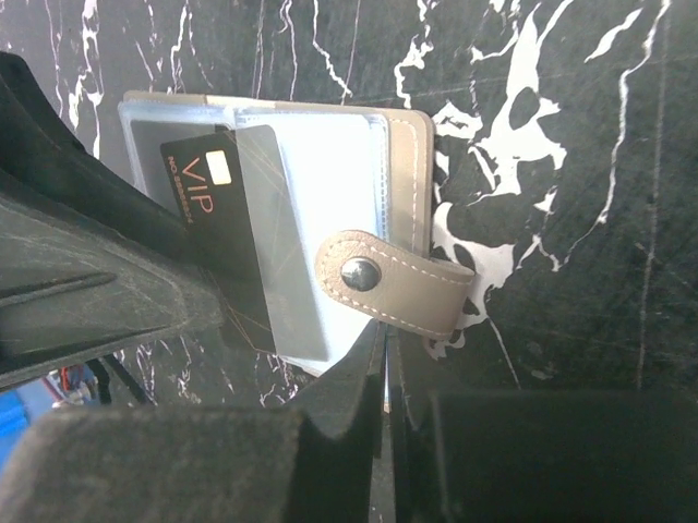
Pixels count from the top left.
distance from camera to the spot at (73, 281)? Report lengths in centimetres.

The depth is 15.0cm.

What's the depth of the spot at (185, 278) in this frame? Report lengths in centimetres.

I'd say 15.6cm.

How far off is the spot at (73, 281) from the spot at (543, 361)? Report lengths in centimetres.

It comes to 13.9cm.

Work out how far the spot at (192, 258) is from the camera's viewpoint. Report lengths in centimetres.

Approximately 19.5cm.

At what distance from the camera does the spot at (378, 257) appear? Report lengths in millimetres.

Depth: 120mm.

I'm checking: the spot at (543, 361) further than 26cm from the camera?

no

